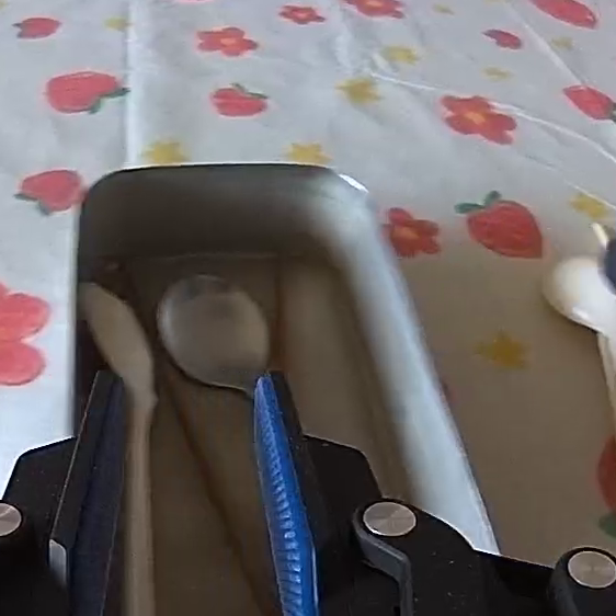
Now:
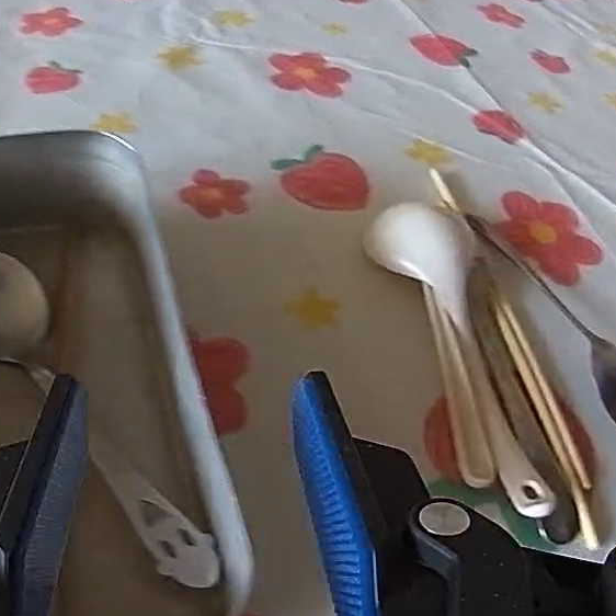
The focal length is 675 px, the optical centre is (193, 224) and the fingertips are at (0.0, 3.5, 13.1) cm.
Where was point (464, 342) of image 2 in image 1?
out of view
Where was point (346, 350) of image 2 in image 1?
[531, 392]
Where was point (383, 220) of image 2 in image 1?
[561, 271]
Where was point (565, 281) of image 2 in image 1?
out of view
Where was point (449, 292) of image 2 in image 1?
out of view
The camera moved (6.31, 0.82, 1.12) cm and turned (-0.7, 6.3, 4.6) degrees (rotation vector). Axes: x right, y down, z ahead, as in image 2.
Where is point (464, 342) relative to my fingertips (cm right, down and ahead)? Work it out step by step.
In image 1: out of view, so can't triangulate
Estimated depth ~ 26.8 cm
Right of the camera ~ 11.5 cm
Down from the camera ~ 5.0 cm
Offset = (right, down, depth) - fingertips = (11.5, 5.0, 26.8) - (0.0, 3.5, 13.1) = (11.5, 1.5, 13.7) cm
Is that point where the fingertips would close? no
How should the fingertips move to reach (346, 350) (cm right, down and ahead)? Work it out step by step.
In image 1: (531, 392)
Lens distortion: too large to triangulate
Estimated depth ~ 27.2 cm
Right of the camera ~ 6.4 cm
Down from the camera ~ 5.2 cm
Offset = (right, down, depth) - fingertips = (6.4, 5.2, 27.2) - (0.0, 3.5, 13.1) = (6.4, 1.7, 14.1) cm
Is that point where the fingertips would close? no
